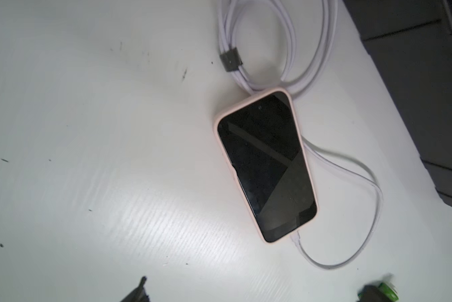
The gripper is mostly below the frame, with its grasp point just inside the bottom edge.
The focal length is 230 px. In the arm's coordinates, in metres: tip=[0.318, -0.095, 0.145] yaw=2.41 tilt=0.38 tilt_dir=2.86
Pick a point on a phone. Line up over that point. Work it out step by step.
Phone: at (256, 129)
Spot straight below the gripper: (209, 184)
Gap right in the picture ≈ 0.044 m
Gap up in the picture ≈ 0.049 m
Picture right, in the arm's axes = (cos(yaw), sin(yaw)) = (cos(2.41), sin(2.41)) = (-0.744, 0.668)
Picture up, in the arm's axes = (-sin(yaw), cos(yaw)) = (-0.668, -0.744)
Move = gap right × picture right + gap up × picture up = 0.044 × (-0.744, 0.668) + 0.049 × (-0.668, -0.744) = (-0.065, -0.007) m
Target = tip + move = (0.318, -0.095) + (-0.065, -0.007) = (0.253, -0.102) m
Length of the move = √((-0.065)² + (-0.007)²) = 0.065 m
Lined up before moving (within 0.02 m)? 0.065 ≥ 0.02, so no
